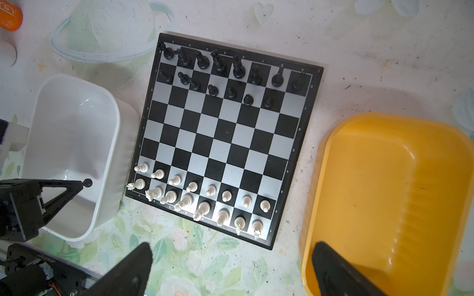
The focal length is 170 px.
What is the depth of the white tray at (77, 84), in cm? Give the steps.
Actual span ≈ 24.3 cm
Opposite edges: (57, 236), (94, 84)
Span in the image = √((94 − 57)² + (236 − 84)²) = 156 px
Distance from the camera = focal length × actual span / span in the image = 170 × 24.3 / 156 = 26.5 cm
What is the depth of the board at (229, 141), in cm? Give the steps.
Actual span ≈ 27.9 cm
Opposite edges: (141, 119), (297, 158)
Span in the image = √((297 − 141)² + (158 − 119)²) = 161 px
Distance from the camera = focal length × actual span / span in the image = 170 × 27.9 / 161 = 29.5 cm
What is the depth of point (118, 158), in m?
0.276
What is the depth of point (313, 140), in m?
0.275
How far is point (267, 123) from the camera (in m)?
0.269
